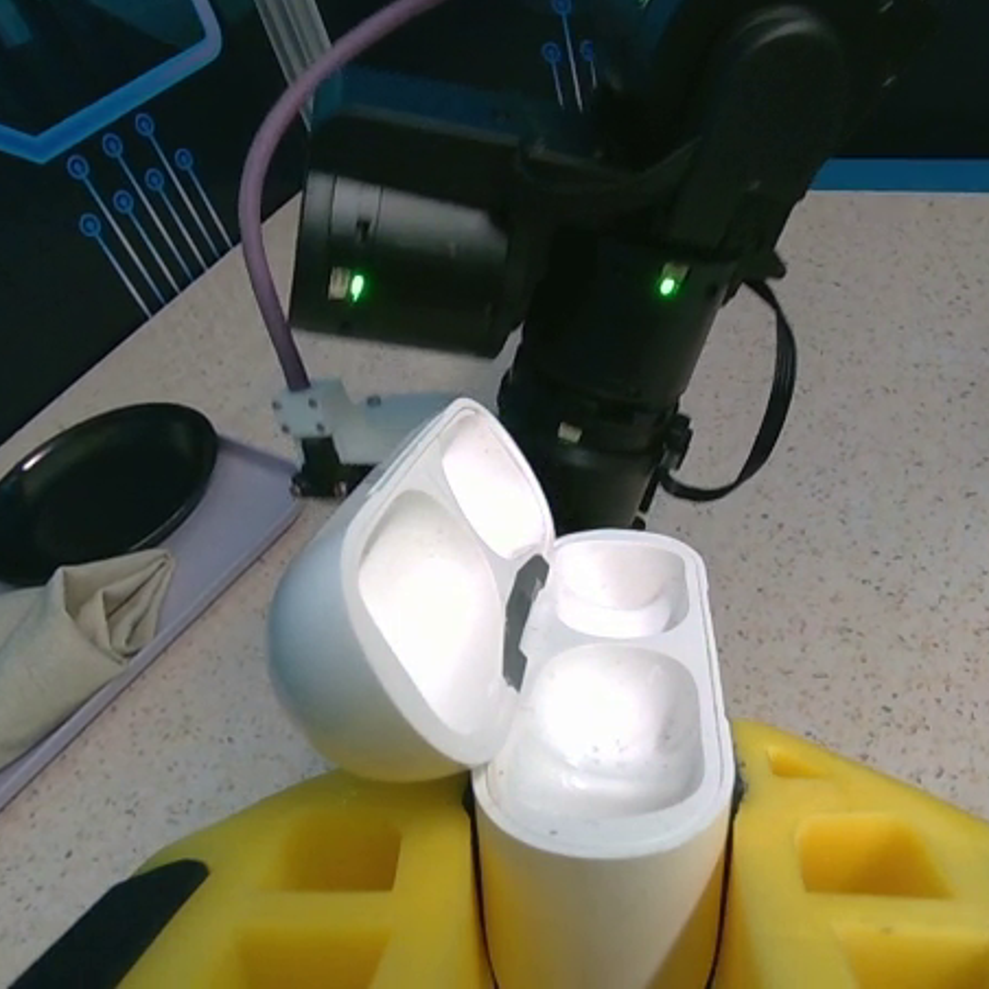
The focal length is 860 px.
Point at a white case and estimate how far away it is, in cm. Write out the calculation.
Pixel: (425, 655)
Edges: (370, 476), (716, 919)
Span in pixels = √((716 − 370)² + (919 − 476)²) = 562 px
Real span ≈ 4.5 cm
Depth = focal length × real span ÷ span in pixels = 860 × 4.5 ÷ 562 = 6.9 cm
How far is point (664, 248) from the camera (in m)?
0.229
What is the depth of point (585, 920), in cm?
6.1
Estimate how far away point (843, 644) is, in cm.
37.1
